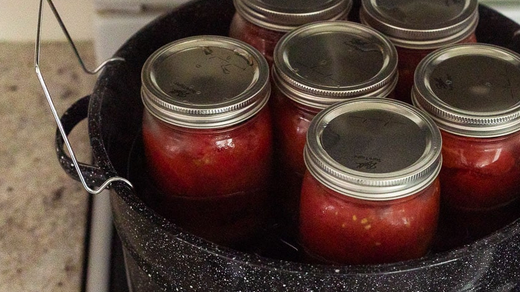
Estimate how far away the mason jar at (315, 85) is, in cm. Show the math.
Edge pixels: (395, 48), (279, 195)
True size ≈ 13.7 cm
Apparent size = √((395 - 279)² + (195 - 48)²) = 187 px
Focal length ≈ 720 px
Depth = focal length × true size / apparent size = 720 × 13.7 / 187 = 52.7 cm
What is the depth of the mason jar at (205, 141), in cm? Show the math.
Edge pixels: (210, 35), (217, 243)
True size ≈ 14.8 cm
Apparent size = √((217 - 210)² + (243 - 35)²) = 208 px
Depth = focal length × true size / apparent size = 720 × 14.8 / 208 = 51.2 cm
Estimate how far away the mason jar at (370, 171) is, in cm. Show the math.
Edge pixels: (370, 97), (370, 264)
True size ≈ 10.7 cm
Apparent size = 264 - 97 = 167 px
Depth = focal length × true size / apparent size = 720 × 10.7 / 167 = 46.1 cm
